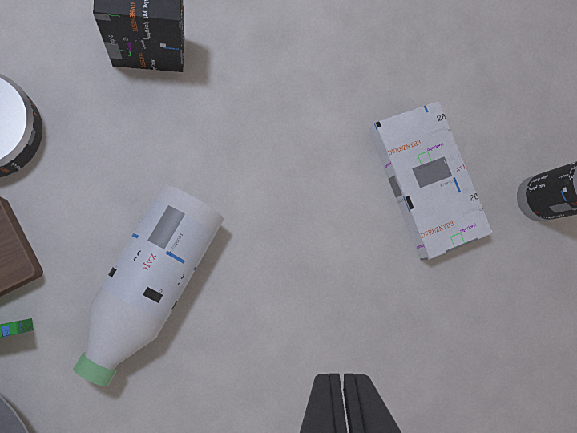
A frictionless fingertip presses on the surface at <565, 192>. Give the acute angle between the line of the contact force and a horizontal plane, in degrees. 0
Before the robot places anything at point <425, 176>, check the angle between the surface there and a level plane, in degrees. 0
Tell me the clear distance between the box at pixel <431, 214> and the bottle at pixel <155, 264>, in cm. 16
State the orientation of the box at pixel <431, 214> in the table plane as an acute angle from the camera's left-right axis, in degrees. 69
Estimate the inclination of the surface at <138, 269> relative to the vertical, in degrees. 74
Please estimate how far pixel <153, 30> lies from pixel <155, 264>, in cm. 18
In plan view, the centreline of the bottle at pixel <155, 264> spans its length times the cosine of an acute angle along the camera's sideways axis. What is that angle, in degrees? 62
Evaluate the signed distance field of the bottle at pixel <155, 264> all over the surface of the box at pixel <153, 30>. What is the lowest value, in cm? 11
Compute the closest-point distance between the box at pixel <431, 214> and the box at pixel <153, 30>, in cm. 18
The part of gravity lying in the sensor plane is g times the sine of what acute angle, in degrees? 13
